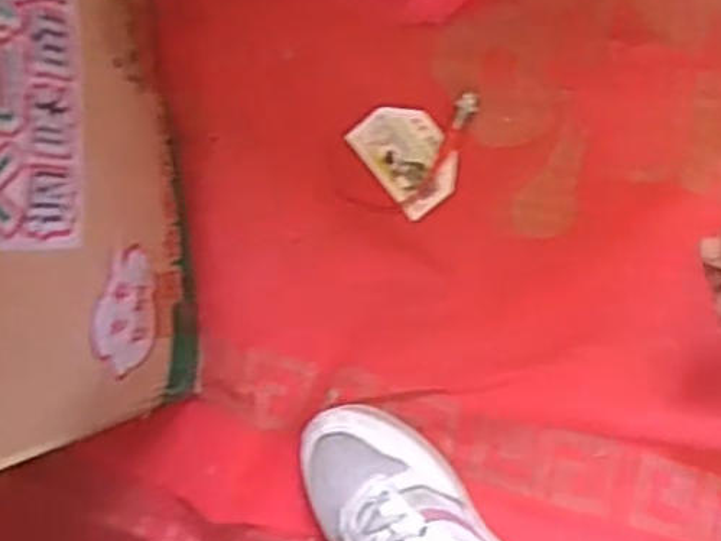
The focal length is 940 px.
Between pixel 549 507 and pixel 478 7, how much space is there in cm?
34.6

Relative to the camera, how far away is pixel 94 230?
0.553 m

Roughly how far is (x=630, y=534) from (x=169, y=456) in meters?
0.333

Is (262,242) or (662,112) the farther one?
(262,242)

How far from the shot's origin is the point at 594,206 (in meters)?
0.629

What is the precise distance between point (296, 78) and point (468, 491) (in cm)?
31.3

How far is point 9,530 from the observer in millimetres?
775

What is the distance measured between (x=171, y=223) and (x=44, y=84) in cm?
17.3

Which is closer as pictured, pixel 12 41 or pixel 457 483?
pixel 12 41

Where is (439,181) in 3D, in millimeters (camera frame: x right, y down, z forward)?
(56, -62, 655)

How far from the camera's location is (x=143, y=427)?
0.715 meters

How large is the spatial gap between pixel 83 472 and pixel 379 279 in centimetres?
27.3

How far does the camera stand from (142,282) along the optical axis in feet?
1.996

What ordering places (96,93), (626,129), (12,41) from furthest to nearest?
(626,129) → (96,93) → (12,41)

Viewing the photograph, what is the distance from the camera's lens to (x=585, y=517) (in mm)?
638

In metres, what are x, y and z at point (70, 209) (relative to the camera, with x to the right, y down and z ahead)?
(-0.156, -0.034, 0.531)

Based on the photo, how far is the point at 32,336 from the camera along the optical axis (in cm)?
51.2

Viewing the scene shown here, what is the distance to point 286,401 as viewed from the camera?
0.664 metres

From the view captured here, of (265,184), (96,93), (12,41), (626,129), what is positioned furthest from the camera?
(265,184)

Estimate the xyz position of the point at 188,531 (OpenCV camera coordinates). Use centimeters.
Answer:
(-12.4, 19.1, 72.5)

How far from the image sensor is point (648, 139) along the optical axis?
61.4 centimetres

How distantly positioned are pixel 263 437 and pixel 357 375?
0.078 m
